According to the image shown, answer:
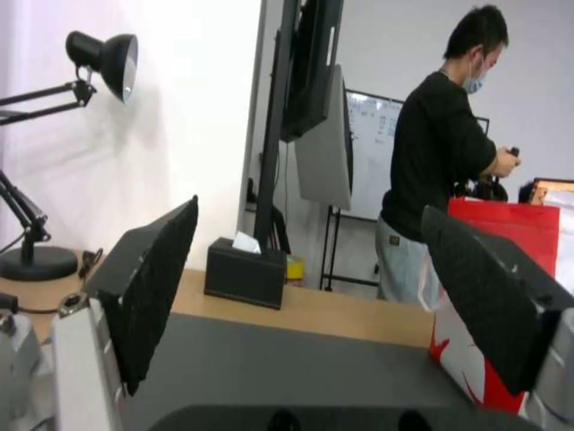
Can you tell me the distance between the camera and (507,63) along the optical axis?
303.3 cm

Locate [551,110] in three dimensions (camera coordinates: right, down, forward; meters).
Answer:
(2.828, -0.832, 3.082)

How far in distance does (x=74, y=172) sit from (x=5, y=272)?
30.0 centimetres

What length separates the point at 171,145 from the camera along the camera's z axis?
870 mm

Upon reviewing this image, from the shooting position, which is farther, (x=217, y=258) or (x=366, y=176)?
(x=366, y=176)

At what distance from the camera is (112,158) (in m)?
0.86

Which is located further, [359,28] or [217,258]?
[359,28]

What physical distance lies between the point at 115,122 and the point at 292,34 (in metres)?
0.60

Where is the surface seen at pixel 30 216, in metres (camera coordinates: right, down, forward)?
(-0.602, 0.005, 0.667)

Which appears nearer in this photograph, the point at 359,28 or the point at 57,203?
the point at 57,203

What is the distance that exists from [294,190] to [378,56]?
1365mm

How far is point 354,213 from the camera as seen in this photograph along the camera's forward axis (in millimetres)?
3015

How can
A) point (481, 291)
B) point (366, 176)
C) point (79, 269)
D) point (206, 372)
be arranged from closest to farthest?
point (481, 291), point (206, 372), point (79, 269), point (366, 176)

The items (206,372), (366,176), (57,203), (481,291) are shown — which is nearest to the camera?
(481,291)

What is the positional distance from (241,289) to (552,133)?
387.9 centimetres

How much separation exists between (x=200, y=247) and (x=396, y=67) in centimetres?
282.6

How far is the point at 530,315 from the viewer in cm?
7.7

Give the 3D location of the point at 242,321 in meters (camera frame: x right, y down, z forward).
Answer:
(-0.101, 0.180, 0.650)

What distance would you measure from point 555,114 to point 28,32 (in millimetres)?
4281

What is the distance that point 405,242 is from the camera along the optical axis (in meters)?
1.37

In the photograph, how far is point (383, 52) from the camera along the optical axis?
301.1 centimetres

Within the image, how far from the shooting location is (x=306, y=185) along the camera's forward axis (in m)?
2.28

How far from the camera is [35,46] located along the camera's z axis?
0.82 metres
